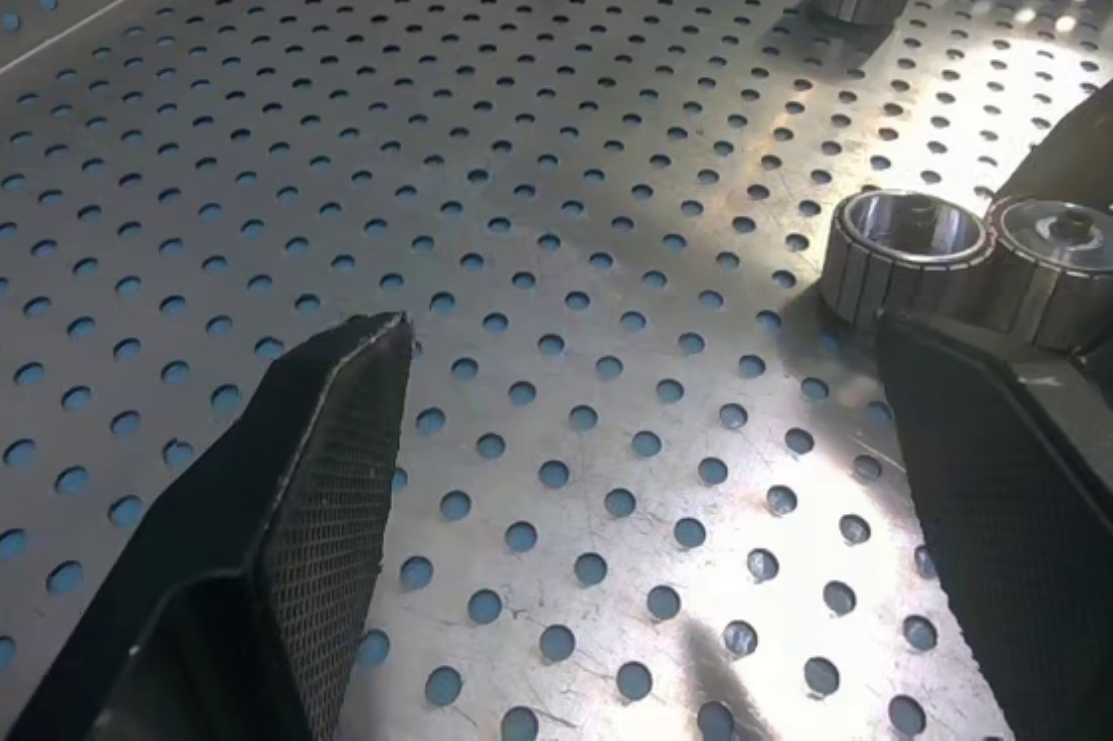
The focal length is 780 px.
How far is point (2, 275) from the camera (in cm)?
19.7
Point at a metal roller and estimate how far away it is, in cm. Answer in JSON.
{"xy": [905, 249], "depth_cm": 18.6}
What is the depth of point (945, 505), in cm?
8.3
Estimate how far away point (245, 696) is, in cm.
6.1
